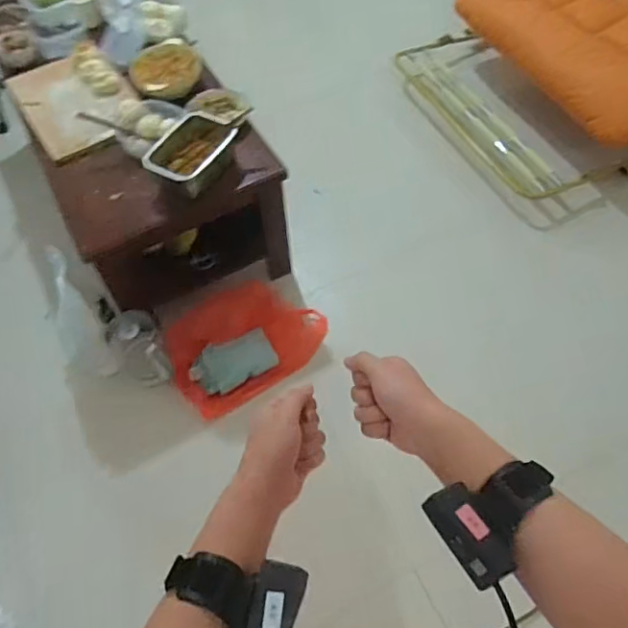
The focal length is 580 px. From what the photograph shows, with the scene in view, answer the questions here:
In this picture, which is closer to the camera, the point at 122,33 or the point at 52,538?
the point at 52,538

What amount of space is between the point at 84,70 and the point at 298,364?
95.1 cm

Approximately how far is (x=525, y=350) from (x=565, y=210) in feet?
1.576

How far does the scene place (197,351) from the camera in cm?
157.6

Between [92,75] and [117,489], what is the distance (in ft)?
3.481

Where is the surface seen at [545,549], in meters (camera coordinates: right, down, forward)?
(0.164, 0.166, 0.409)

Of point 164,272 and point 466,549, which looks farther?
point 164,272

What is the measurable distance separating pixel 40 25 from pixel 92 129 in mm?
471

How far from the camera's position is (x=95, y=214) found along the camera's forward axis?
4.459 feet

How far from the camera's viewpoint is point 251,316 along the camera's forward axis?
1.607 meters

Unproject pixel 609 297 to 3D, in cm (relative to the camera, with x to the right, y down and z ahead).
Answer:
(89.9, -5.1, 176.4)

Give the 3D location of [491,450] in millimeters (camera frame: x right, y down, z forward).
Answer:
(137, 106, 447)

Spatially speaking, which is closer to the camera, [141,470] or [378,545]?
[378,545]

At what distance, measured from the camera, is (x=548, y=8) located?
1.861 metres

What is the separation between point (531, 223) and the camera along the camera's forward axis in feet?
5.992

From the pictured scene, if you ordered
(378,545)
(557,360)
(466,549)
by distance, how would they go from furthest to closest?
(557,360) → (378,545) → (466,549)

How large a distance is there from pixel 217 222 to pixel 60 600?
958 mm

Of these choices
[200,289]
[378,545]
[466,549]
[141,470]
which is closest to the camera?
[466,549]

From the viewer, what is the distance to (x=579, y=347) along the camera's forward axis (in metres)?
1.826

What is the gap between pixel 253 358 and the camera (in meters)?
1.538

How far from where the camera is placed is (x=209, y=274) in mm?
1595

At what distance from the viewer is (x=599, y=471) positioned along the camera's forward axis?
1775 millimetres

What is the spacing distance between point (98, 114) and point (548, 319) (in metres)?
1.466
